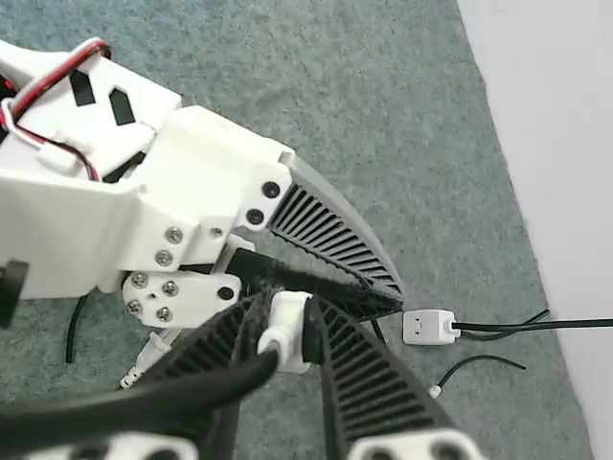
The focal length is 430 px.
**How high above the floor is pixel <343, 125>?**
It's 0.0 centimeters up.

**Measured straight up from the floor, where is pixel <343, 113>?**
Its height is 0.0 centimeters.

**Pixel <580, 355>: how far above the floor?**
It's 1.5 centimeters up.

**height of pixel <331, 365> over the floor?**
It's 24.6 centimeters up.

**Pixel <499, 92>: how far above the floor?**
It's 1.7 centimeters up.

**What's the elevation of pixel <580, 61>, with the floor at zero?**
It's 11.2 centimeters up.

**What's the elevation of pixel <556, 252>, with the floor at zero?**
Its height is 2.4 centimeters.

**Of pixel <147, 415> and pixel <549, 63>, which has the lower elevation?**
It's pixel <549, 63>.

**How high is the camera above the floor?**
The camera is at 33.5 centimeters.

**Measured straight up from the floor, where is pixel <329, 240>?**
It's 20.0 centimeters up.

